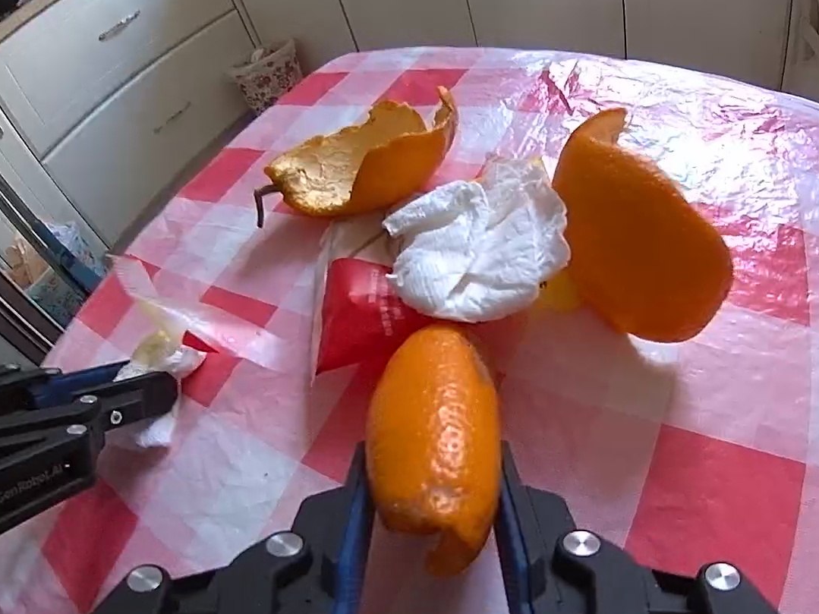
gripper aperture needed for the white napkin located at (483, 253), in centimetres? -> around 6.2 cm
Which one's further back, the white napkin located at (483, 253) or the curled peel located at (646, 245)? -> the white napkin
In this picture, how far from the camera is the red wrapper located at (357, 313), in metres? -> around 0.158 m
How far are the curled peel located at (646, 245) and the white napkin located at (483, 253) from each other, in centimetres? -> around 5.3 cm
